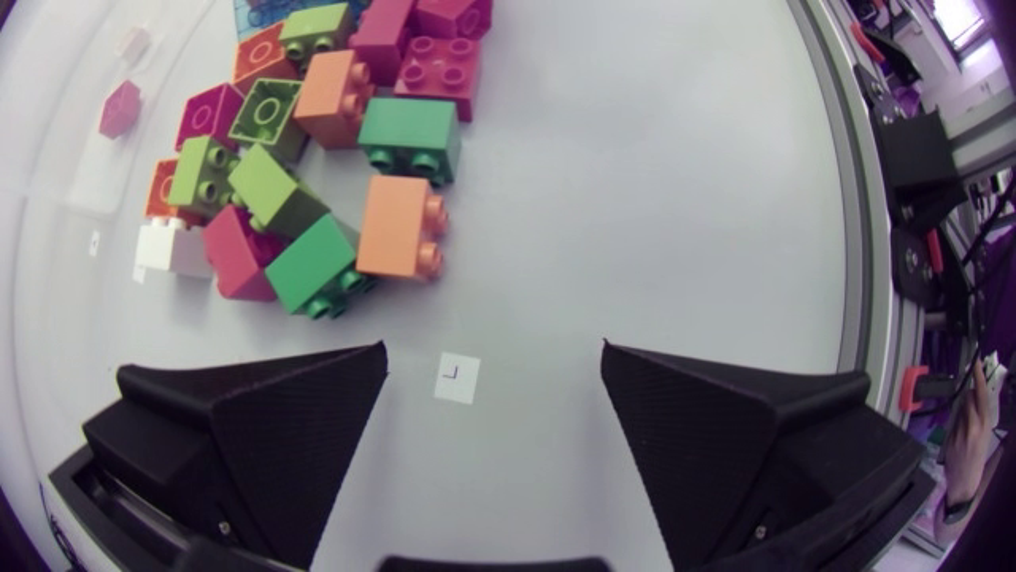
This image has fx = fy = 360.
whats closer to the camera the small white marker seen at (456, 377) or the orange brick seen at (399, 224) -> the orange brick
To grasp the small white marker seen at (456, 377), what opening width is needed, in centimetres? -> 1.6 centimeters
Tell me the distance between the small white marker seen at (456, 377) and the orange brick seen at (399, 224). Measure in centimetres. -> 6.2 centimeters
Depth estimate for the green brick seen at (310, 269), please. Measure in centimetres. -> 10.6 centimeters
